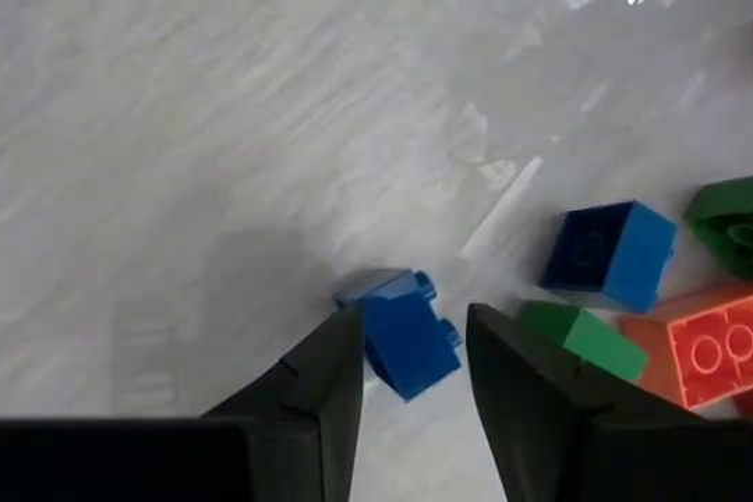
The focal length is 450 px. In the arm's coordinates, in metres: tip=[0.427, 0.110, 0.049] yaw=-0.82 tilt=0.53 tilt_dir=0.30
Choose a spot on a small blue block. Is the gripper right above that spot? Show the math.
Small blue block: at (399, 332)
Spot straight below the gripper: (389, 324)
Offset right in the picture ≈ 0.003 m
Offset up in the picture ≈ -0.003 m
Picture right, in the arm's axes = (cos(yaw), sin(yaw)) = (cos(-0.82), sin(-0.82)) = (0.682, -0.731)
Picture up, in the arm's axes = (-sin(yaw), cos(yaw)) = (0.731, 0.682)
Move = offset right × picture right + offset up × picture up = 0.003 × (0.682, -0.731) + (-0.003) × (0.731, 0.682) = (0.000, -0.004) m
Target = tip + move = (0.427, 0.110) + (0.000, -0.004) = (0.427, 0.106) m
Length of the move = √(0.000² + (-0.004)²) = 0.004 m
Lined up (within 0.02 m)? 0.004 < 0.02, so yes
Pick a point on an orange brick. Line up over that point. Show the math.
Orange brick: at (714, 346)
Spot straight below the gripper: (389, 324)
Offset right in the picture ≈ 0.125 m
Offset up in the picture ≈ -0.010 m
Picture right, in the arm's axes = (cos(yaw), sin(yaw)) = (cos(-0.82), sin(-0.82)) = (0.682, -0.731)
Picture up, in the arm's axes = (-sin(yaw), cos(yaw)) = (0.731, 0.682)
Move = offset right × picture right + offset up × picture up = 0.125 × (0.682, -0.731) + (-0.010) × (0.731, 0.682) = (0.078, -0.098) m
Target = tip + move = (0.427, 0.110) + (0.078, -0.098) = (0.505, 0.012) m
Length of the move = √(0.078² + (-0.098)²) = 0.125 m
Already lined up (within 0.02 m)? 0.125 ≥ 0.02, so no
